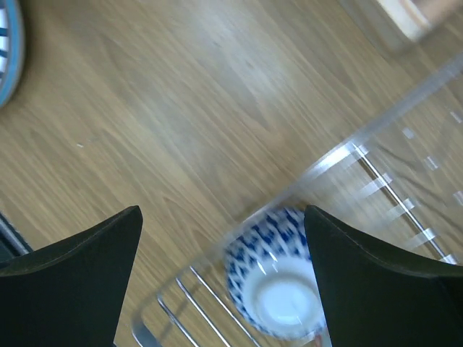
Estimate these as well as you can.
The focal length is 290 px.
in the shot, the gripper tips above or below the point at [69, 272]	Above.
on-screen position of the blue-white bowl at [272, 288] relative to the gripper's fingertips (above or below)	Below.
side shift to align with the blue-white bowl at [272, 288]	Right by 0.035 m.
